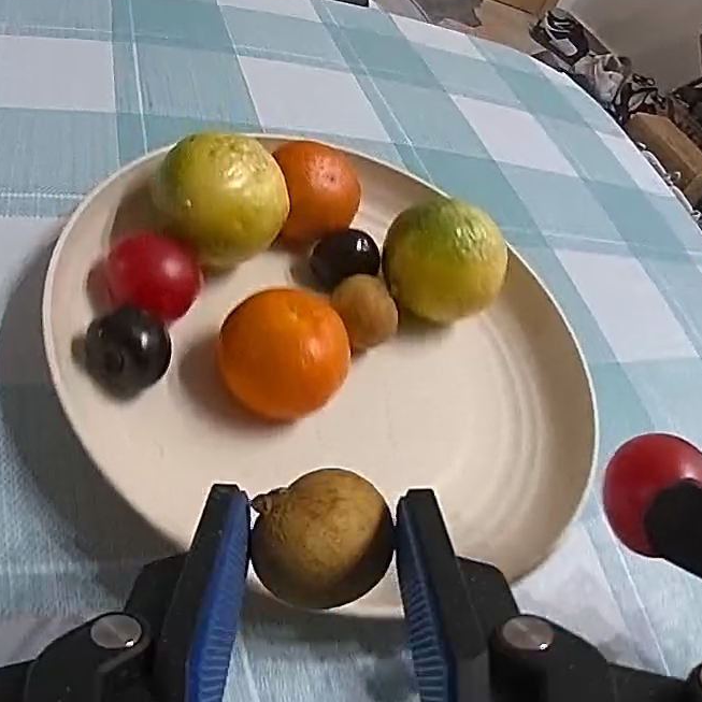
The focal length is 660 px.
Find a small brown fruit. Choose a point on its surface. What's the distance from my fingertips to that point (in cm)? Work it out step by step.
Where the fingertips would meet: at (321, 507), depth ≈ 13.1 cm
Small brown fruit: at (366, 310), depth ≈ 22.7 cm
Ahead = object depth − fingertip depth = 22.7 − 13.1 = 9.6 cm
Right of the fingertips ≈ 1.5 cm
Down from the fingertips ≈ -4.3 cm
Straight-line distance = √(ahead² + right² + down²) = √(9.6² + 1.5² + (-4.3)²) = 10.6 cm
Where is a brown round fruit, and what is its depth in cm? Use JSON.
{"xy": [321, 538], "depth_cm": 11.6}
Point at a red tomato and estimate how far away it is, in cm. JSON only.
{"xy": [151, 274], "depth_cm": 20.1}
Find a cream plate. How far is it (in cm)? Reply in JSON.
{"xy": [447, 414], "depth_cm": 24.0}
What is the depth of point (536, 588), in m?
0.21
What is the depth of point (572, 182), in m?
0.41
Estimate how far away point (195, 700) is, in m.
0.07
